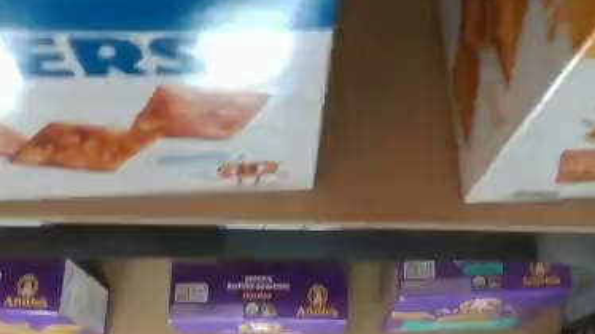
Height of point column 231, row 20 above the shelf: 0.138 m
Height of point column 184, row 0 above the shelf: 0.147 m
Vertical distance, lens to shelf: 0.307 m
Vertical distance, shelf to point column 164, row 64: 0.118 m
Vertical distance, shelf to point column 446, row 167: 0.000 m
